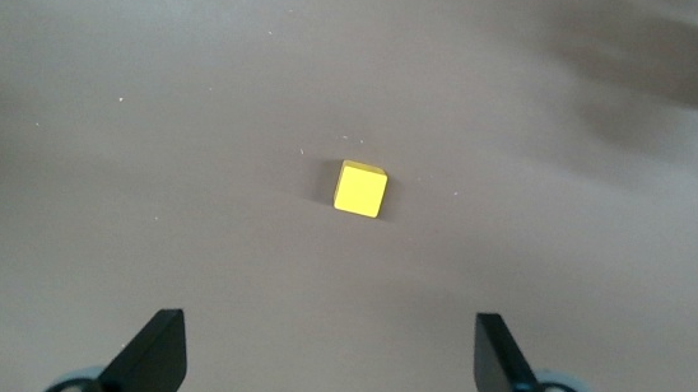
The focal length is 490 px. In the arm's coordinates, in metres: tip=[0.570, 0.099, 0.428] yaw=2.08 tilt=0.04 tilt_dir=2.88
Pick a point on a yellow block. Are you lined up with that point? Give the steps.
Yellow block: pixel (362, 182)
Spot straight below the gripper: (344, 169)
Error right in the image: about 0.019 m
Error up in the image: about -0.014 m
Image right, in the arm's axes = (cos(yaw), sin(yaw)) = (cos(2.08), sin(2.08)) = (-0.487, 0.873)
Image up, in the arm's axes = (-sin(yaw), cos(yaw)) = (-0.873, -0.487)
Move = error right * image right + error up * image up = 0.019 * (-0.487, 0.873) + (-0.014) * (-0.873, -0.487) = (0.003, 0.023) m
New position = tip + move = (0.570, 0.099) + (0.003, 0.023) = (0.573, 0.122) m
Distance to move = sqrt(0.003^2 + 0.023^2) = 0.023 m
Lined up (within 0.02 m)? 0.023 >= 0.02, so no
